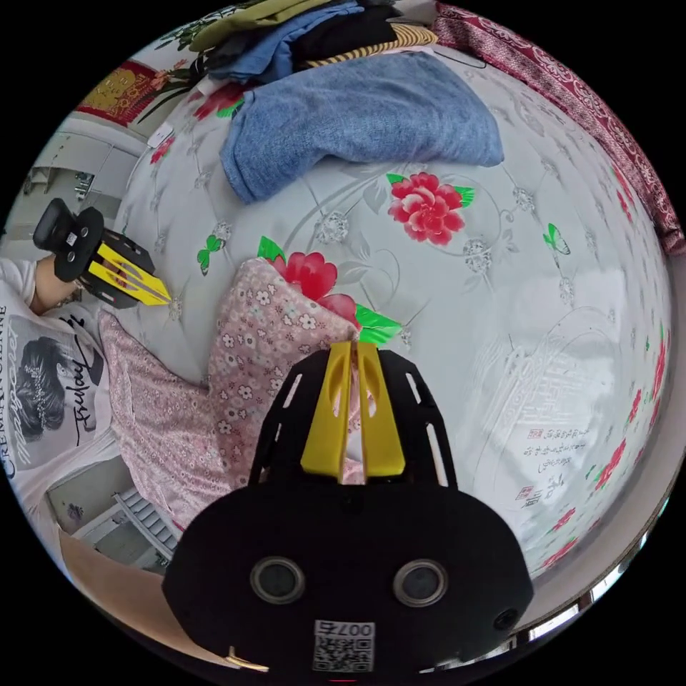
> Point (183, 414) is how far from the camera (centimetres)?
17.7 cm.
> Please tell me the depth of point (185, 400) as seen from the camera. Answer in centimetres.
17.6 cm.
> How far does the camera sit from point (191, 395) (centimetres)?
17.6 cm.
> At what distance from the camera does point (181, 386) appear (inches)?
7.0 in.
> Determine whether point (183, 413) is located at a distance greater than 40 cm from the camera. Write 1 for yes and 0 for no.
0
